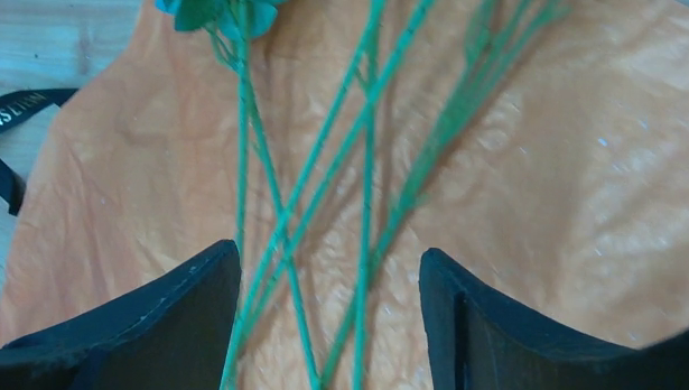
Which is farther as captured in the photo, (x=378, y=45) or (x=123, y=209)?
(x=123, y=209)

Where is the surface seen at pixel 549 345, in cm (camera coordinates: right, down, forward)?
(3.0, 2.2, 7.1)

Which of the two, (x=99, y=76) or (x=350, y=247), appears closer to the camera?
(x=350, y=247)

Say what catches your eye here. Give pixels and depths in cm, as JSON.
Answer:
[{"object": "black strap", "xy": [0, 121], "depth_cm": 36.9}]

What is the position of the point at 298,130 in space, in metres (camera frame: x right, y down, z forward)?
(-0.024, -0.034, 0.257)

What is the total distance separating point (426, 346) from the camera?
224 millimetres

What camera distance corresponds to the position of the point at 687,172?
18.1 cm

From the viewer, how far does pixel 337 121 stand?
247 mm

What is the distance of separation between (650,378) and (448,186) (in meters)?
0.18

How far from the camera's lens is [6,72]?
0.38 metres

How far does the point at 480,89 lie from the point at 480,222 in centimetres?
5.9

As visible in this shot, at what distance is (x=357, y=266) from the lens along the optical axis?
238mm

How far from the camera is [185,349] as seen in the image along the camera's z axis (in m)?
0.10

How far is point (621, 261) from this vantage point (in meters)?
0.19

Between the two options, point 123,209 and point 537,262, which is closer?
point 537,262

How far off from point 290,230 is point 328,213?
0.03 meters

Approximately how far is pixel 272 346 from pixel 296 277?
0.145 feet

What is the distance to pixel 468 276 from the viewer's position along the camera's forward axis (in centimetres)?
11.2
